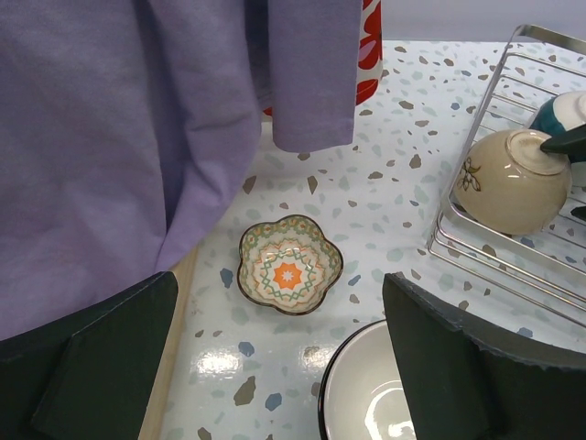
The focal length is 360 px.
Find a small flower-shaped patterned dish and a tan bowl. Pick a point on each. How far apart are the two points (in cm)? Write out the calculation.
Small flower-shaped patterned dish: pixel (289, 268), depth ≈ 36.3 cm
Tan bowl: pixel (511, 185), depth ≈ 33.9 cm
Difference in the image plane ≈ 22.8 cm
Depth difference = 36.3 - 33.9 = 2.4 cm
Straight-line distance = √(difference in the image plane² + depth difference²) = √(22.8² + 2.4²) = 22.9 cm
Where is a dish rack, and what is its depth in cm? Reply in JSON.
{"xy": [540, 268], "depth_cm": 38.3}
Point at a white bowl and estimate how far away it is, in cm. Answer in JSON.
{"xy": [363, 402], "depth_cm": 25.0}
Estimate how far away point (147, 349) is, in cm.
11.9
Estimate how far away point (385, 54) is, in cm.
55.5
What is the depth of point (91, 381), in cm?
8.5
